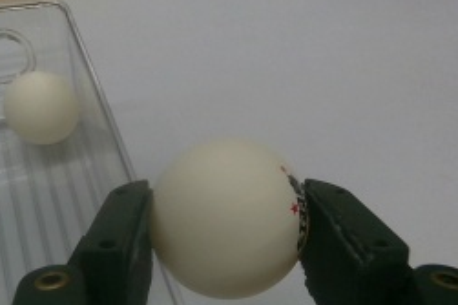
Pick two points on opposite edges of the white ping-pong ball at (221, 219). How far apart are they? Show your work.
Actual size: about 3.2 cm
Edge pixels: (152, 219), (300, 219)
Size in the image = 300 - 152 = 148 px
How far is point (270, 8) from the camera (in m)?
0.338
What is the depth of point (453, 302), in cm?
6.1
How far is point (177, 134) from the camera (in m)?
0.253
